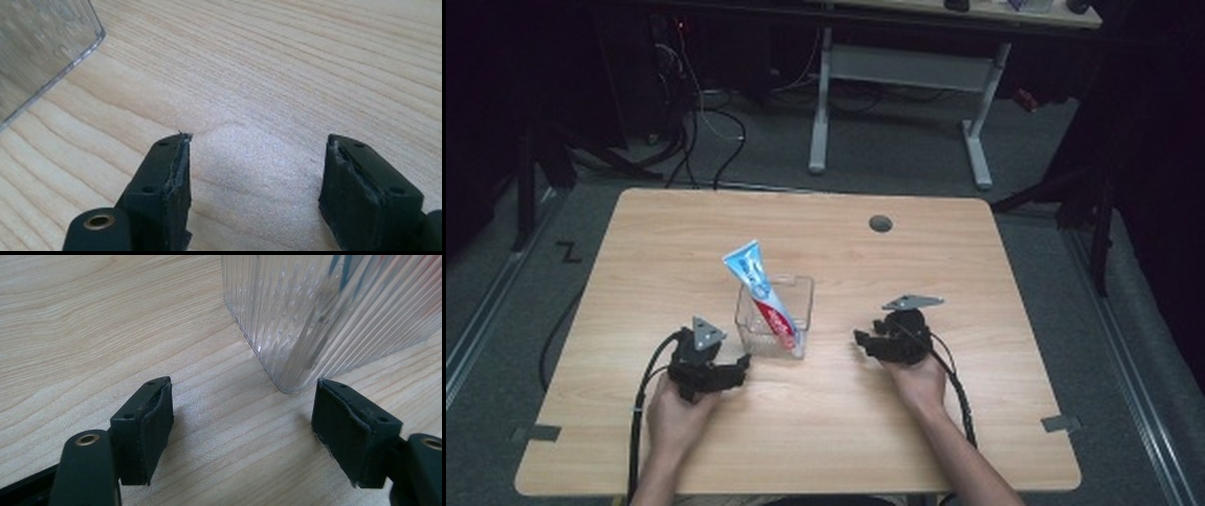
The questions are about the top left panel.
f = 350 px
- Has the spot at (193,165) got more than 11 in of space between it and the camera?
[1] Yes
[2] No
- [2]
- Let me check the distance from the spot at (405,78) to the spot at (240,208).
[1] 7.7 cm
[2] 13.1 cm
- [1]
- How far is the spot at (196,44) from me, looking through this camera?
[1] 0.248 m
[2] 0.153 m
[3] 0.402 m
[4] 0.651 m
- [2]
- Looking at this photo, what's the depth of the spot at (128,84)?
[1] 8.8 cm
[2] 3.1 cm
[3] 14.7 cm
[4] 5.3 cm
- [3]
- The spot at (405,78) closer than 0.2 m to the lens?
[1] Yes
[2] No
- [1]
